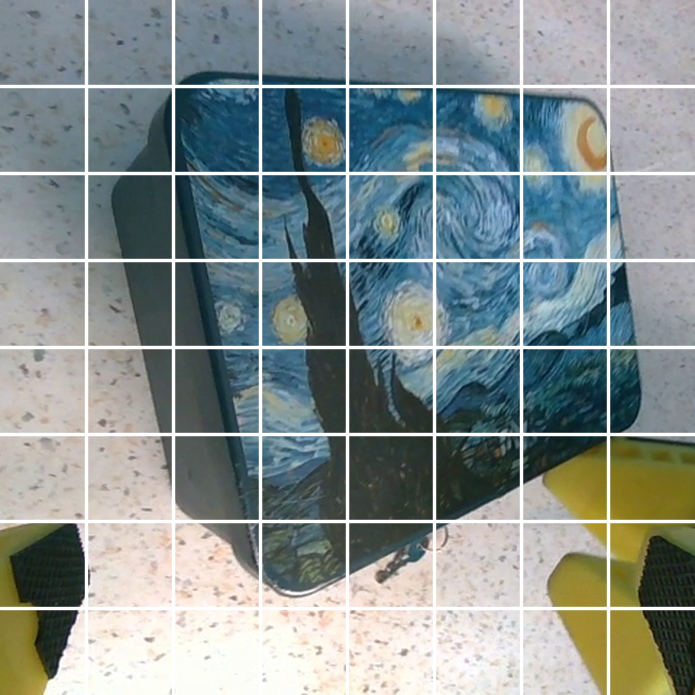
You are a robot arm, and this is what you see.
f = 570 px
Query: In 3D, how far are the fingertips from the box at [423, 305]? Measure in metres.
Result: 0.087
